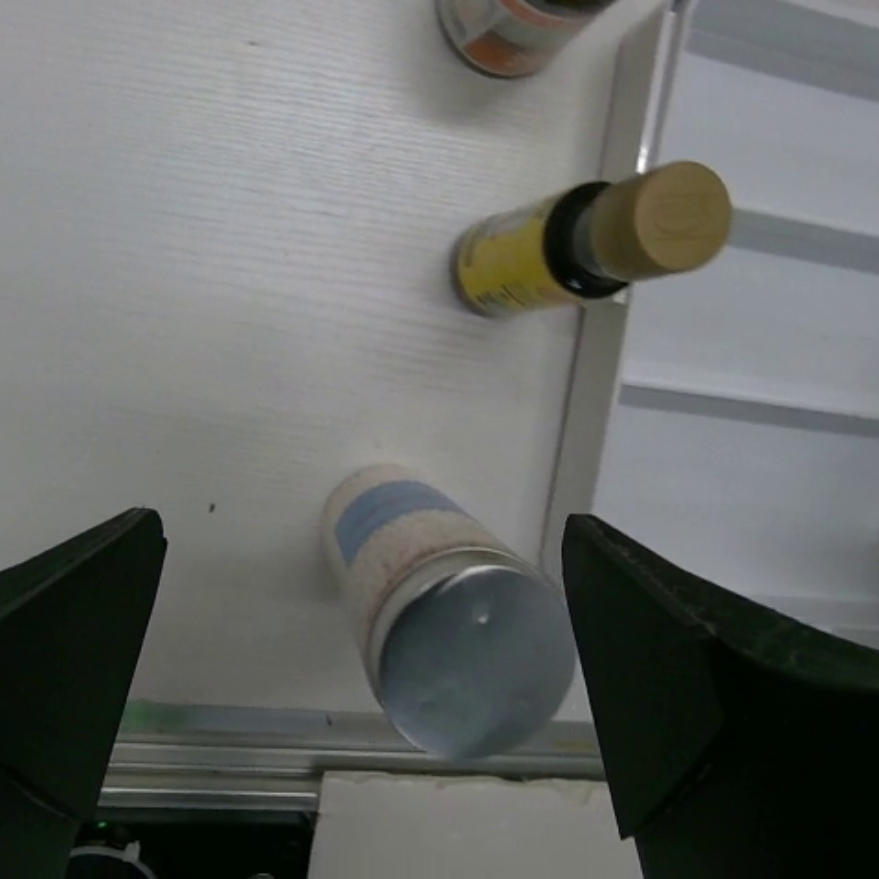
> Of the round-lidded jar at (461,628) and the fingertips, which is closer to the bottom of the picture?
the round-lidded jar at (461,628)
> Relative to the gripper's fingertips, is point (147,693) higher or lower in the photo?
lower
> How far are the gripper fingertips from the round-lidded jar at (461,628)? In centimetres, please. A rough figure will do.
6 centimetres
